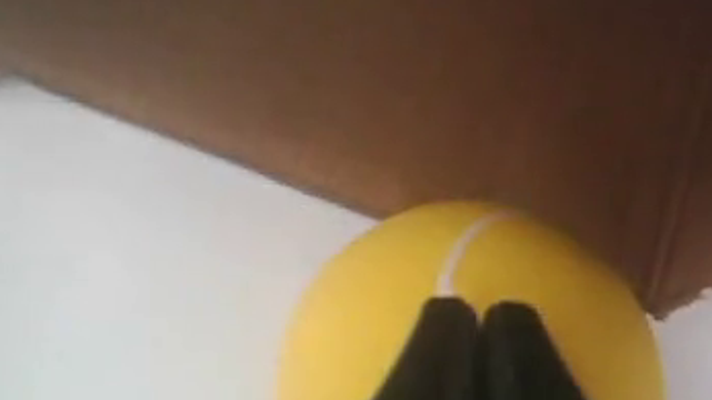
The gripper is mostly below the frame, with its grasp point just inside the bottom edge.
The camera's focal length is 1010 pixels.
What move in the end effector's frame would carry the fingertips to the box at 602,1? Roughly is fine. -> 3 cm right, 2 cm up, 10 cm forward
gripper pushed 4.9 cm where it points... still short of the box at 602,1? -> yes
